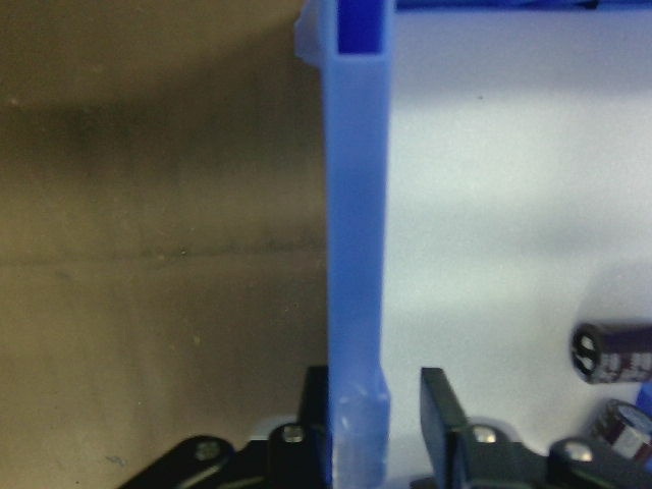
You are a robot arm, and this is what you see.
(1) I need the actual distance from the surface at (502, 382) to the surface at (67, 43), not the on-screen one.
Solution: 27.8 centimetres
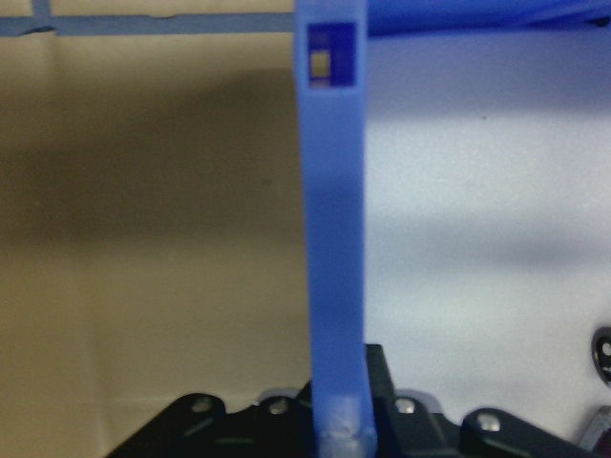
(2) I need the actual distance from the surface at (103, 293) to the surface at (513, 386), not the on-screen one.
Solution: 27.7 centimetres
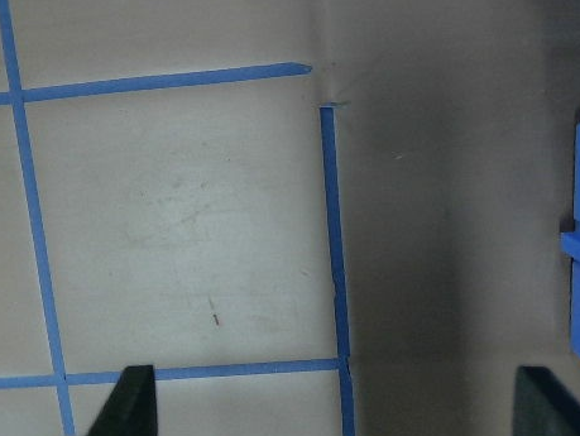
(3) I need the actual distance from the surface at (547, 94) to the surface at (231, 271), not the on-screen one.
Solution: 27.4 centimetres
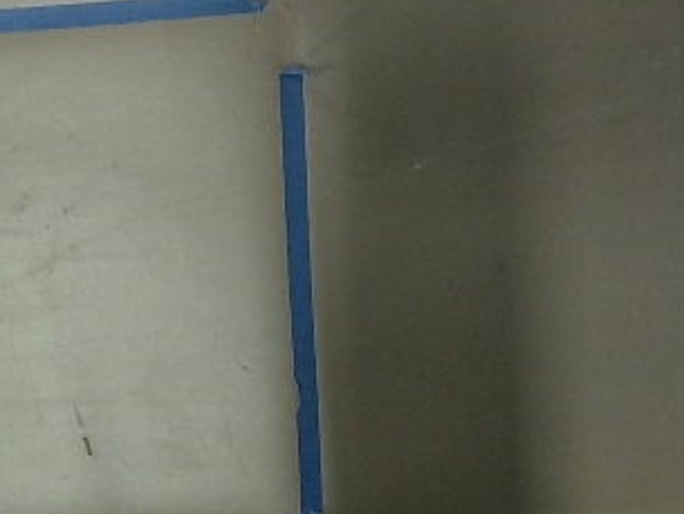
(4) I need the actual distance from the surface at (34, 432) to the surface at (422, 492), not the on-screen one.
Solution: 18.0 centimetres
